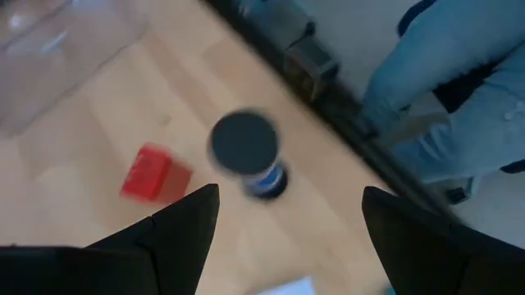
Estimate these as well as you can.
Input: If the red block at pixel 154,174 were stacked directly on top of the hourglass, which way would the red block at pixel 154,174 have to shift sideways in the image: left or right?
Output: right
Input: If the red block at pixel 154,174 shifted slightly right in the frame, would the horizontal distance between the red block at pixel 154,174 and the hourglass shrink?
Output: yes
